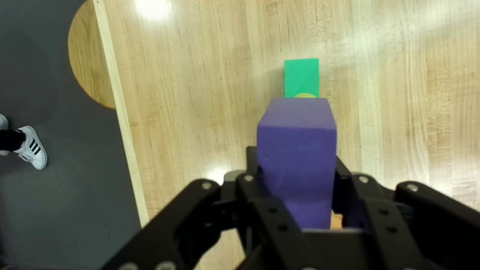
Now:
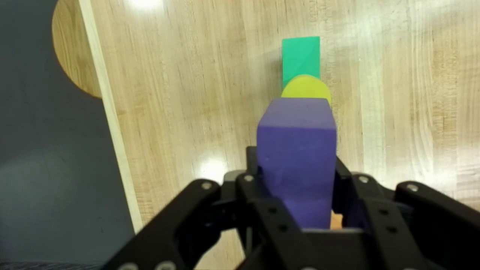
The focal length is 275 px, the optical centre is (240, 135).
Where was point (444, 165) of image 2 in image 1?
[439, 178]
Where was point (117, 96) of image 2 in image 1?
[130, 109]
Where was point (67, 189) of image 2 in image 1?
[76, 196]
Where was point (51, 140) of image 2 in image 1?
[62, 148]
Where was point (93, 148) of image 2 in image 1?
[102, 156]
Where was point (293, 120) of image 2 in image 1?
moved
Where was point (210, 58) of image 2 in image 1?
[218, 75]
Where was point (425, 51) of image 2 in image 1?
[419, 71]
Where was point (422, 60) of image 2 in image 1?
[416, 79]
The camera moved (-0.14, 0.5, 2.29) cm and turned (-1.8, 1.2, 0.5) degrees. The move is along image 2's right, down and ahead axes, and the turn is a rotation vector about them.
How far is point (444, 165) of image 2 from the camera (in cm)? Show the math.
Same point in image 1: (439, 178)
Lens distortion: small
With the camera's turn undone = (439, 178) rotated by (1.8, -1.2, -0.5) degrees = (430, 167)
Shift in x = 430 - 444 = -14 px
Pixels from centre = 430 - 240 = 190 px
Depth = (focal length × move right - pixels from centre × move ahead) / shift = (275 × (-0.14) - 190 × 2.29) / (-14) = (-38.5 - 435.1) / (-14) = -473.6 / (-14) = 33.8 cm
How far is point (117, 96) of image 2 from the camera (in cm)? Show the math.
Same point in image 1: (130, 109)
Lens distortion: small
With the camera's turn undone = (130, 109) rotated by (1.8, -1.2, -0.5) degrees = (123, 101)
Shift in x = 123 - 117 = 6 px, too small to triangulate
Estimated depth ≈ 41.4 cm
